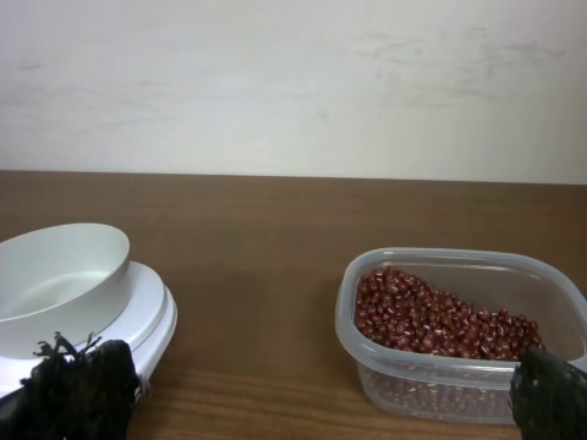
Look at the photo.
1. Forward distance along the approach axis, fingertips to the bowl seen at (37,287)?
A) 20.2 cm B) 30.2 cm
A
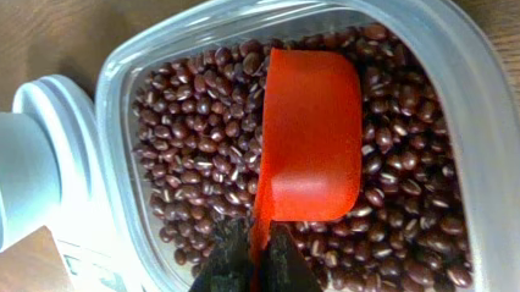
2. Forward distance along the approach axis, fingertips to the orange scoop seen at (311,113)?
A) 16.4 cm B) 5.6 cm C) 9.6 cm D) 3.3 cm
D
